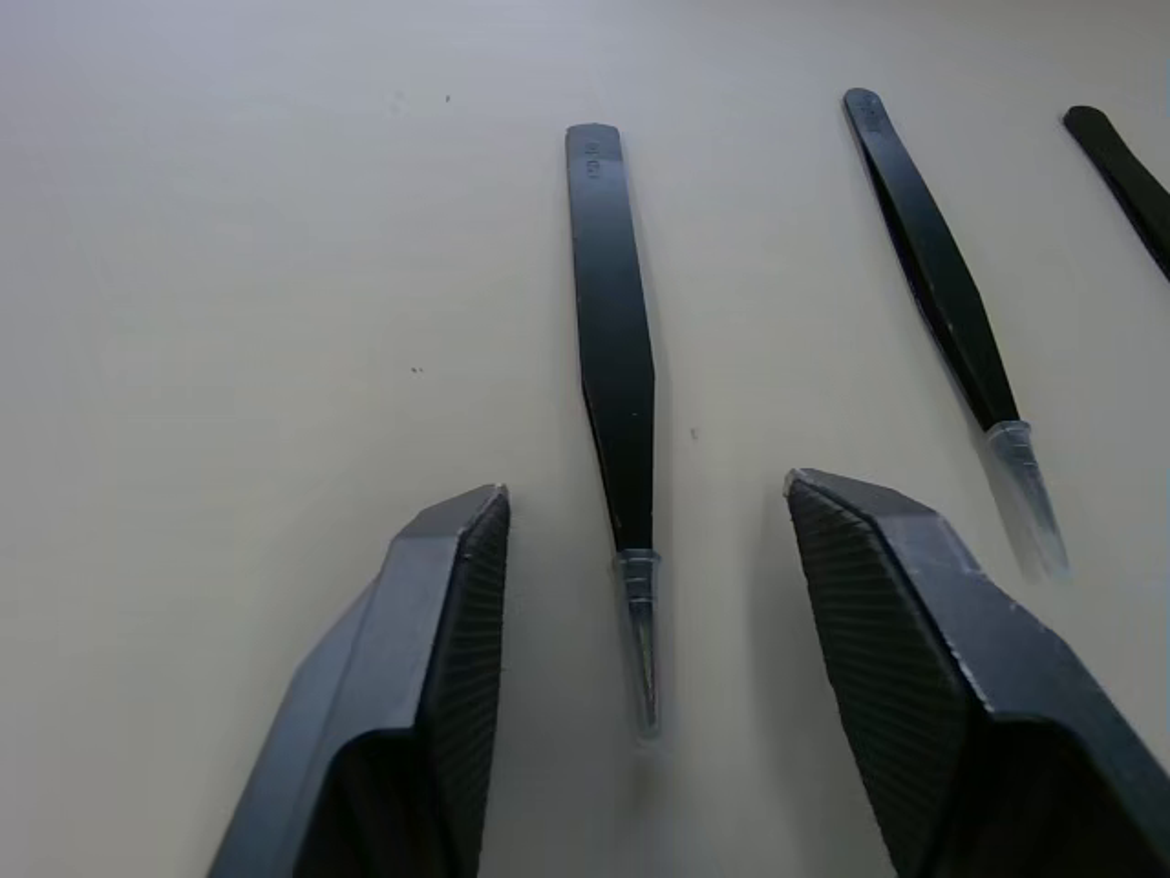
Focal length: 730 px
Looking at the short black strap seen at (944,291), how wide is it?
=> The short black strap seen at (944,291) is approximately 1.1 centimetres in width.
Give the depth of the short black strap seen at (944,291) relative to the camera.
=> From the lens, the short black strap seen at (944,291) is about 12.7 centimetres away.
